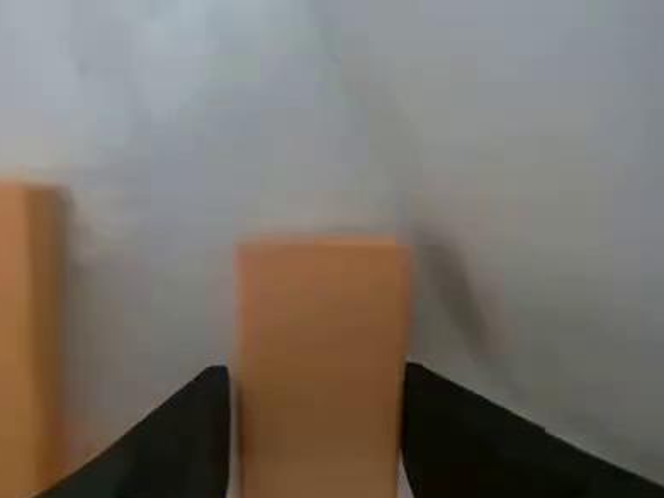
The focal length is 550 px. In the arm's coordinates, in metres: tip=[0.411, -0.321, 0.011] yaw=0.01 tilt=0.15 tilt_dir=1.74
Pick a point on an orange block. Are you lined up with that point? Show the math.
Orange block: pixel (320, 391)
Where the gripper would land: (312, 398)
Gap right in the image ≈ 0.001 m
Gap up in the image ≈ 0.004 m
Image right, in the arm's axes = (cos(yaw), sin(yaw)) = (cos(0.01), sin(0.01)) = (1.000, 0.010)
Image up, in the arm's axes = (-sin(yaw), cos(yaw)) = (-0.010, 1.000)
Move = gap right × image right + gap up × image up = 0.001 × (1.000, 0.010) + 0.004 × (-0.010, 1.000) = (0.001, 0.004) m
Goal = tip + move = (0.411, -0.321) + (0.001, 0.004) = (0.412, -0.317) m
Length of the move = √(0.001² + 0.004²) = 0.004 m
Lined up (within 0.02 m)? 0.004 < 0.02, so yes
